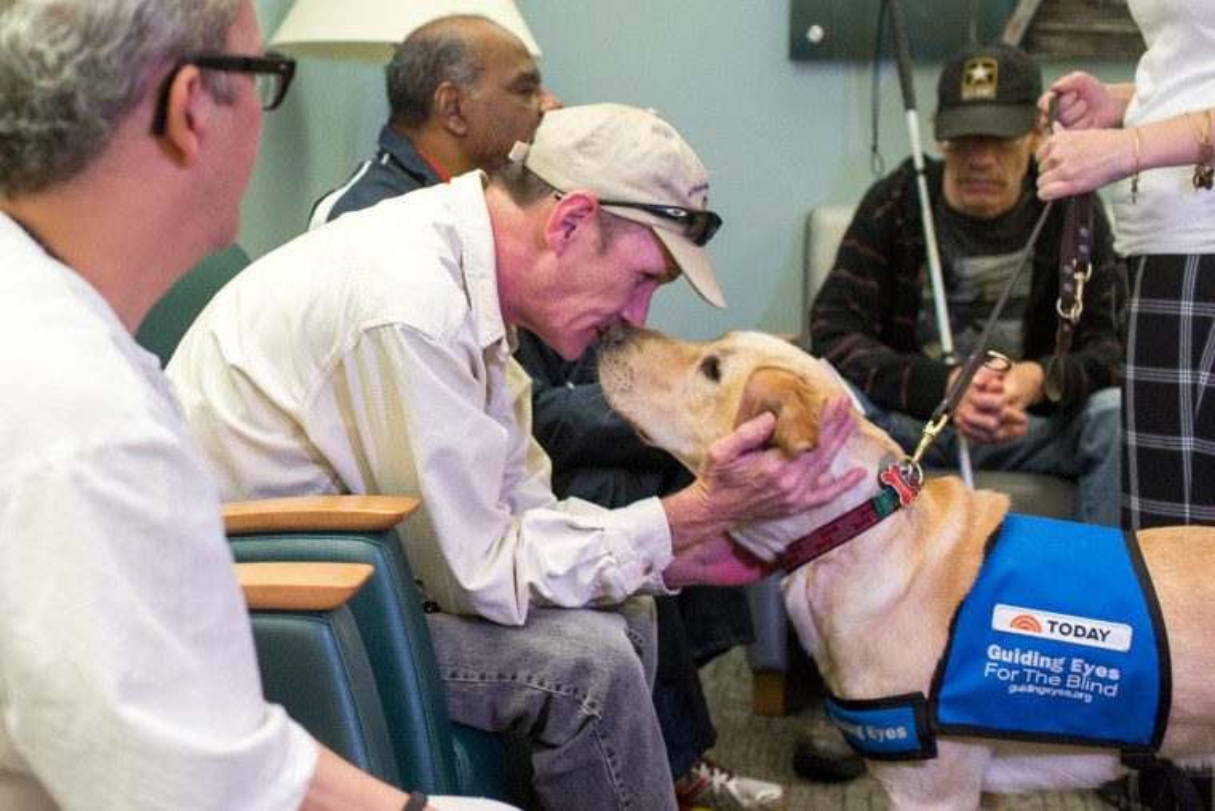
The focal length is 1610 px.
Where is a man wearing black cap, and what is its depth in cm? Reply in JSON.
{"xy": [974, 275], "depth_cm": 263.8}
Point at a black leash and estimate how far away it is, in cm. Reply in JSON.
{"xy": [1065, 307], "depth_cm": 191.4}
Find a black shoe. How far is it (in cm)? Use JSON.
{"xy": [827, 757], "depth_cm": 222.6}
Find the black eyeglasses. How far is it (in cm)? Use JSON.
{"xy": [683, 216], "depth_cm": 168.2}
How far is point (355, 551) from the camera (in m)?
1.506
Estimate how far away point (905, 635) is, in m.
1.690
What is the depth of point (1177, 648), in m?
1.641
